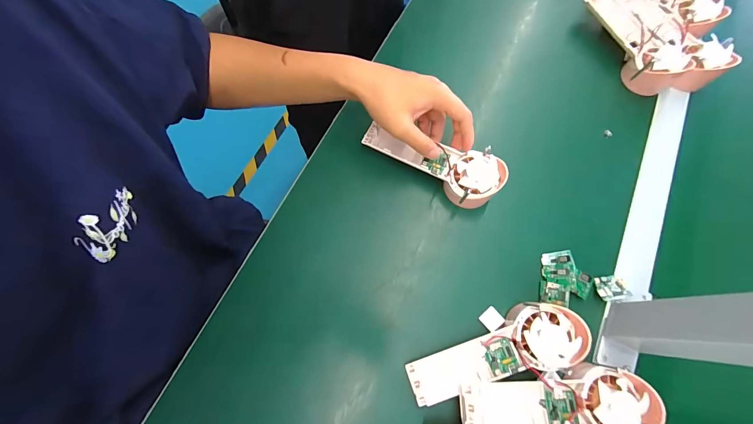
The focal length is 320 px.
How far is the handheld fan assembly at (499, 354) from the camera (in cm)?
32.0
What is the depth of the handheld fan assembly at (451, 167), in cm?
40.0
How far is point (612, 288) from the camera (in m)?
0.360
